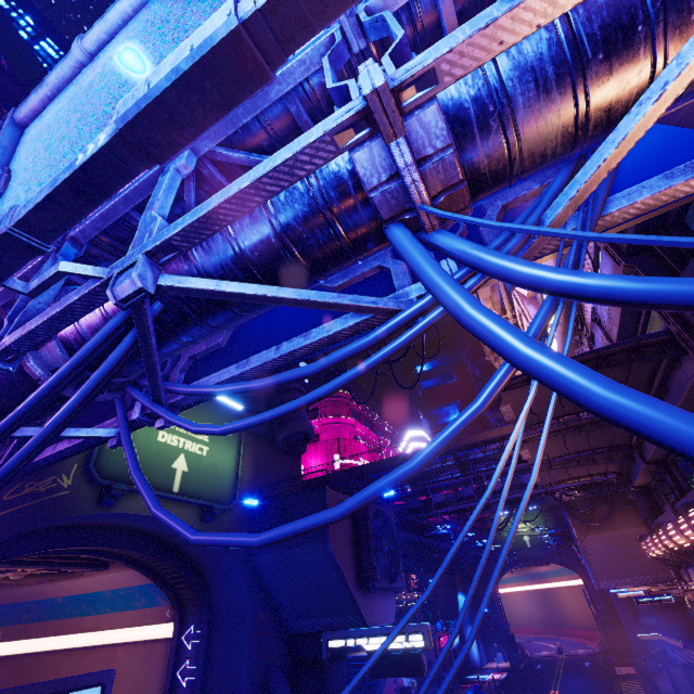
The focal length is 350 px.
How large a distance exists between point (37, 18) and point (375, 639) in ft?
369

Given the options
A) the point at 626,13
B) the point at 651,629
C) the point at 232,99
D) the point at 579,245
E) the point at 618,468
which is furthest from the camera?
the point at 651,629

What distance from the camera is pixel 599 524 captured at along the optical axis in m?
25.6

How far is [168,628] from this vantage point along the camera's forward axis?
2012 cm

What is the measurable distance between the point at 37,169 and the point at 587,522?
112 ft

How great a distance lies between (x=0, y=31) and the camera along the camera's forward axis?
60.2 metres

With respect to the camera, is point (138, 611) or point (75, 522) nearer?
point (75, 522)

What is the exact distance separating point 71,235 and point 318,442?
48.4 metres

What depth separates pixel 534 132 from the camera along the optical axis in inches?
105

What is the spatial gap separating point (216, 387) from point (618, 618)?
6597 centimetres

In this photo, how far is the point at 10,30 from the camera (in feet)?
203

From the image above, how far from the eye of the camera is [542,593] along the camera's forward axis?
7256 cm

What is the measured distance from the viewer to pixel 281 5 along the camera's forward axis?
1.76 meters

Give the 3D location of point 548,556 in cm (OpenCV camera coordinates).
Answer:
(3119, 3254, 5381)

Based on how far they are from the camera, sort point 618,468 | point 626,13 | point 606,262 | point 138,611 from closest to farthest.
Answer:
point 626,13, point 606,262, point 618,468, point 138,611

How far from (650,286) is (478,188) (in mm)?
1573

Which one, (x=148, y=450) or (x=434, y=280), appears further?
(x=148, y=450)

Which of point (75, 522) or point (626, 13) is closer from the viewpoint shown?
point (626, 13)

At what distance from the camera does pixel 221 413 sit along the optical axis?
780 inches

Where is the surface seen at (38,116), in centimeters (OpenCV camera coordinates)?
(-385, -288, 433)

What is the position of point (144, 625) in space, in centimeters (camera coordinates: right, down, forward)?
(-1179, 1622, 2023)

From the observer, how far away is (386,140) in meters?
2.43

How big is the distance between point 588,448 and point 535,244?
15.8 m
